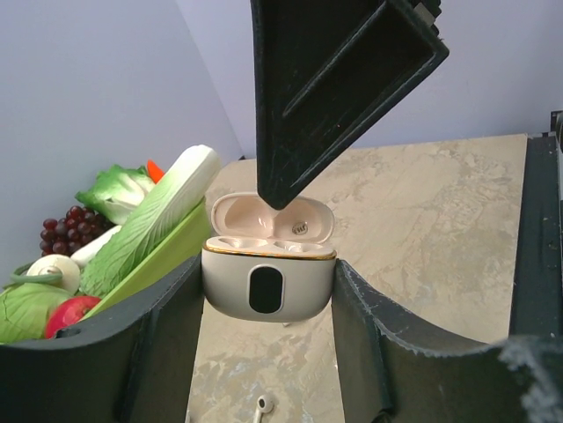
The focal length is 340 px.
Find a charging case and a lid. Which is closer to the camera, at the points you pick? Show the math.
Charging case: pixel (268, 263), depth ≈ 12.7 cm
Lid: pixel (241, 213), depth ≈ 14.7 cm
Compare the depths: 12.7 < 14.7
Answer: charging case
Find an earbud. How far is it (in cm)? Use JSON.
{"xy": [265, 404], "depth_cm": 31.0}
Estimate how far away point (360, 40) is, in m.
0.108
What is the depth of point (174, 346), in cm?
10.1
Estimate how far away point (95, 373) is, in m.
0.059
